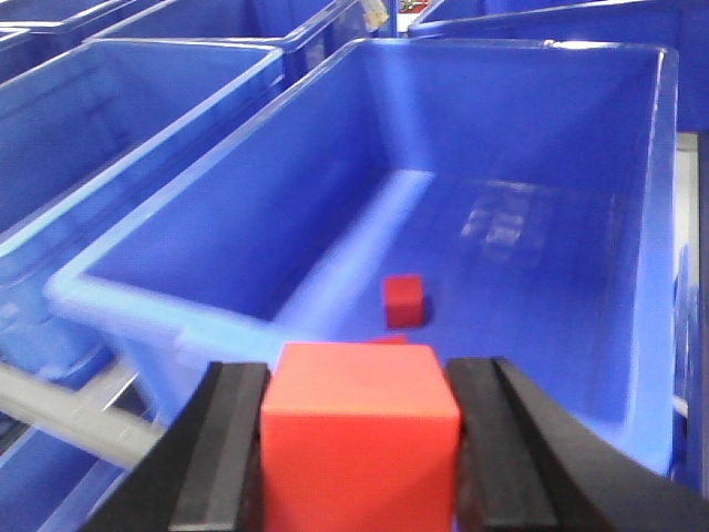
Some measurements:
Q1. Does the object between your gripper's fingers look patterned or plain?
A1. Plain, solid red

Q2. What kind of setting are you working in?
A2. An area with several open bins

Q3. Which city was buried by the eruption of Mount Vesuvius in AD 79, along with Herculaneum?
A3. Pompeii was buried by the eruption of Mount Vesuvius in AD 79.

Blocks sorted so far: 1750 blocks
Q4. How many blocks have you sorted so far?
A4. 1750 blocks

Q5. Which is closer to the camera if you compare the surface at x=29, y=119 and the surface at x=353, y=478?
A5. The nearer one is the surface at x=353, y=478.

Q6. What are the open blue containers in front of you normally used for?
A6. Storing and carrying items

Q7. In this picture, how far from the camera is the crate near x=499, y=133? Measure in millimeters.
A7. 666 mm, roughly.

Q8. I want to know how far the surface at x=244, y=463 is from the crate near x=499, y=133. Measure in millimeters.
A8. 640 mm or so.

